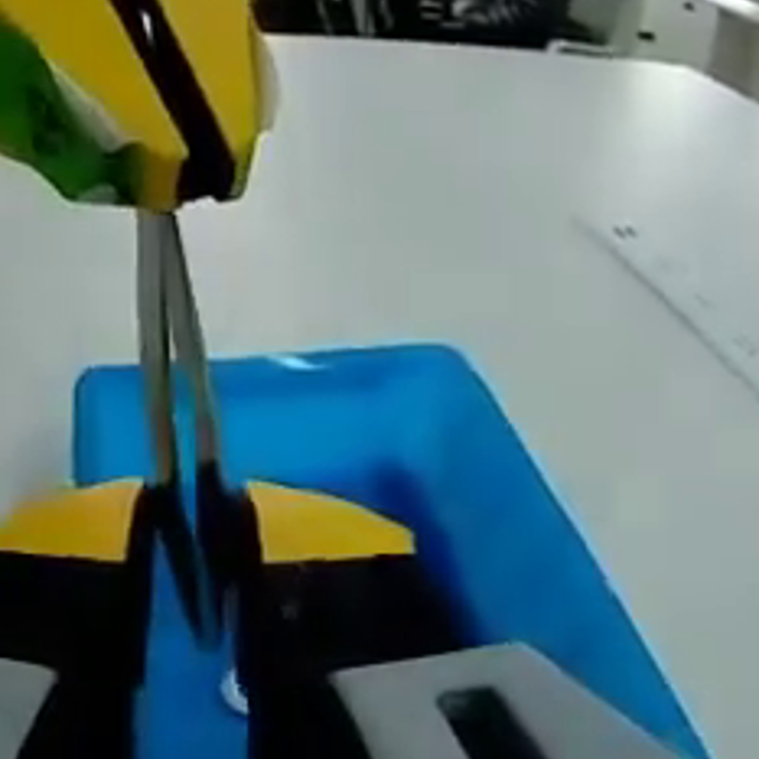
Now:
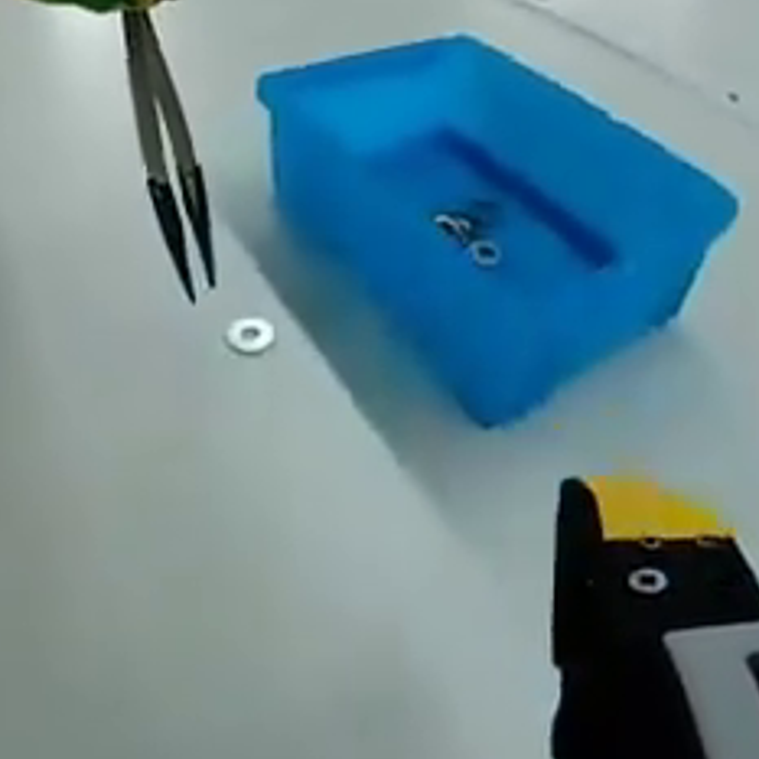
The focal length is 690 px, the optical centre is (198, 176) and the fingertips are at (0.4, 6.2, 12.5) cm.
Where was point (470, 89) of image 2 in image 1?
[437, 423]
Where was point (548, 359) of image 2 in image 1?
out of view
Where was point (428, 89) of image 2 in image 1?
[384, 410]
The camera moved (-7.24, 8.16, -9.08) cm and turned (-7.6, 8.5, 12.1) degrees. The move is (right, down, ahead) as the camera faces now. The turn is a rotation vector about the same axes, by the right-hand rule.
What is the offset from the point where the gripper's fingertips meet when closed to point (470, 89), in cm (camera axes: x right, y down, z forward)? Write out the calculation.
In image 1: (437, 423)
Lens distortion: too large to triangulate
Estimated depth ~ 31.6 cm
Right of the camera ~ 13.3 cm
Down from the camera ~ -4.2 cm
From the fingertips = (right, down, depth) - fingertips = (13.3, -4.2, 31.6) - (0.4, 6.2, 12.5) = (12.9, -10.4, 19.1) cm
Is that point where the fingertips would close? no
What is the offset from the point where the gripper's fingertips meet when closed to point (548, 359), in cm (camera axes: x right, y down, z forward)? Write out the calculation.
In image 1: out of view, so can't triangulate
Estimated depth ~ 17.4 cm
Right of the camera ~ 10.0 cm
Down from the camera ~ 5.2 cm
From the fingertips = (right, down, depth) - fingertips = (10.0, 5.2, 17.4) - (0.4, 6.2, 12.5) = (9.6, -1.0, 4.9) cm
Is that point where the fingertips would close? no
